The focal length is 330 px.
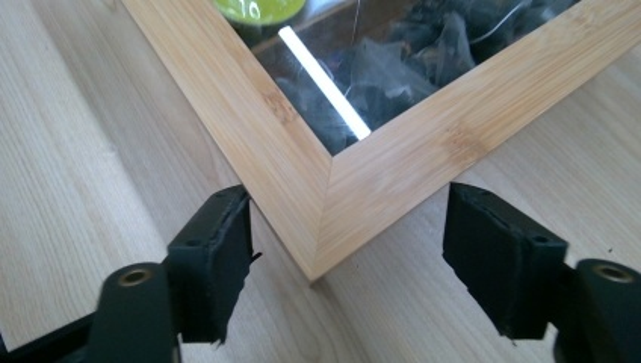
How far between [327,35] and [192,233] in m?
0.100

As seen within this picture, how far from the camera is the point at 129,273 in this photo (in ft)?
0.212

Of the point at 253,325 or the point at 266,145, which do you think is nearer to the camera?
the point at 266,145

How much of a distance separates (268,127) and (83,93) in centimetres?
17.0

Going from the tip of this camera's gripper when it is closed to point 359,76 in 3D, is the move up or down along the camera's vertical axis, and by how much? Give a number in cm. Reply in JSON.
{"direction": "up", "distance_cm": 4.7}

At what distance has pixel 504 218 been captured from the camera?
2.96 inches

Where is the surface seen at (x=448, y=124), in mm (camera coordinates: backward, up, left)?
(-97, 17, -38)

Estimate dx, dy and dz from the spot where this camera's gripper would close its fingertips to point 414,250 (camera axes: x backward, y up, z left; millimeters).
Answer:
(-63, -30, -42)

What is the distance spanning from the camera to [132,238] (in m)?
0.170

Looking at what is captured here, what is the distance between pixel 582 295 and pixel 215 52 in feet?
0.351

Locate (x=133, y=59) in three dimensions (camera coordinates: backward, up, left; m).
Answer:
(-0.205, 0.077, 0.117)

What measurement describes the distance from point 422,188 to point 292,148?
3.7cm

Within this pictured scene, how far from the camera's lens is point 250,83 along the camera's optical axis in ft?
0.315

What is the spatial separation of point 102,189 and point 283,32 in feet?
0.428

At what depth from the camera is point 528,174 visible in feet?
0.626

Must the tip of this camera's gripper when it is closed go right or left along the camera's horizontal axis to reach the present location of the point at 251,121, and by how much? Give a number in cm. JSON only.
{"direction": "left", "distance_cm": 2.8}

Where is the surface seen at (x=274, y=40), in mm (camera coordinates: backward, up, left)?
(-132, 57, 18)

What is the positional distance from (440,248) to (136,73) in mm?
207

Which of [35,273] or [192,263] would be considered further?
[35,273]

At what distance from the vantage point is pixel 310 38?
13.3 cm

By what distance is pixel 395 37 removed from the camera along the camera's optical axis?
0.148m

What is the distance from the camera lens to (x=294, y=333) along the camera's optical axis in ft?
0.519

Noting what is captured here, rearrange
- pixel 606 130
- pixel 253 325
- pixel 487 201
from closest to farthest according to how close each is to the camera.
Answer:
pixel 487 201 → pixel 253 325 → pixel 606 130

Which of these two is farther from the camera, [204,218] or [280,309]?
[280,309]

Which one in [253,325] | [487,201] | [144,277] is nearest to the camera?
[144,277]

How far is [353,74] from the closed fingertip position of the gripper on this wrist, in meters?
0.050

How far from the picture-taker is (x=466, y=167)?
0.093 m
